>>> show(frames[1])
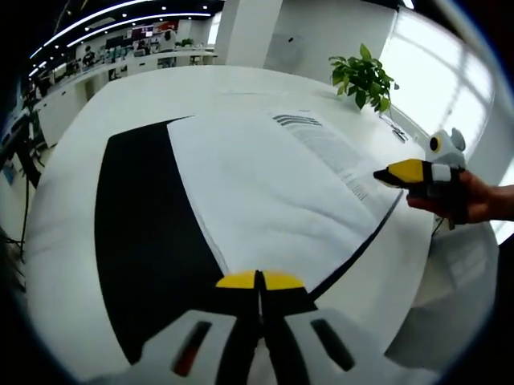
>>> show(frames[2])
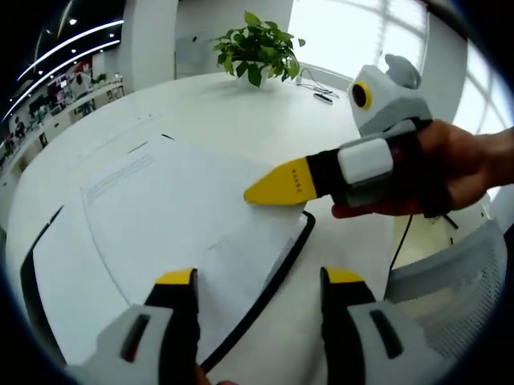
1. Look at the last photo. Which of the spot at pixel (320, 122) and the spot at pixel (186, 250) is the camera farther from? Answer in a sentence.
The more distant is the spot at pixel (320, 122).
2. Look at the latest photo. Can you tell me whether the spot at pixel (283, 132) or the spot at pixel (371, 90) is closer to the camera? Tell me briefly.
The spot at pixel (371, 90).
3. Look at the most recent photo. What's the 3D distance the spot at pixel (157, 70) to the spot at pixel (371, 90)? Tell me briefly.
About 2997 millimeters apart.
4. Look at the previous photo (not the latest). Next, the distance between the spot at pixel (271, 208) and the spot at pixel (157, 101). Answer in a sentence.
My estimate is 363 millimeters.
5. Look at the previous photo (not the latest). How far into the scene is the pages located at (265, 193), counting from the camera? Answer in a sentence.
It's 178 millimeters away.
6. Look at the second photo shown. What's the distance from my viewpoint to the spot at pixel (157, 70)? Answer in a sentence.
The depth is 1773 millimeters.
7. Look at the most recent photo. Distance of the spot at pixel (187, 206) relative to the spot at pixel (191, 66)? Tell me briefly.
Somewhere around 3411 millimeters.
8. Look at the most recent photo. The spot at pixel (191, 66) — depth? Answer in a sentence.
The depth is 2335 millimeters.
